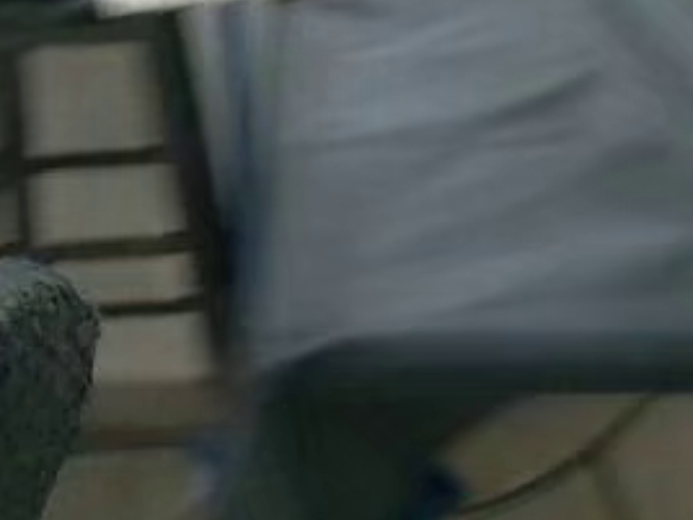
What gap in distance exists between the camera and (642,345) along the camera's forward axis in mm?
339

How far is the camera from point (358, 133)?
1.583 ft

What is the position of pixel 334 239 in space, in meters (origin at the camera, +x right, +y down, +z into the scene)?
(-0.005, -0.008, 0.395)

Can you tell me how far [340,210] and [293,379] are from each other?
0.091 meters

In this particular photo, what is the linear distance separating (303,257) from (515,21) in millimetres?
298

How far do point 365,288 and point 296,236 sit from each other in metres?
0.047

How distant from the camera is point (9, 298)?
0.285 ft

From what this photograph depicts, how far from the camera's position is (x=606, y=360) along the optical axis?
340mm

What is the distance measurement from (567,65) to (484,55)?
4.6 cm

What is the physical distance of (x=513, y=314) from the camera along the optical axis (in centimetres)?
34.8

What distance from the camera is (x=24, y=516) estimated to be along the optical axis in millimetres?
84

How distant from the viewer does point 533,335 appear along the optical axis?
0.342 metres

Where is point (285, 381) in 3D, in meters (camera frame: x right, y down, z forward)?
(-0.020, 0.040, 0.348)

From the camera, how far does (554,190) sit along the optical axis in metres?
0.427

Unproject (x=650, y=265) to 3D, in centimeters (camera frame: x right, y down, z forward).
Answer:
(10.8, 0.2, 37.5)

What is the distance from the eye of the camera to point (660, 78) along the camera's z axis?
21.00 inches
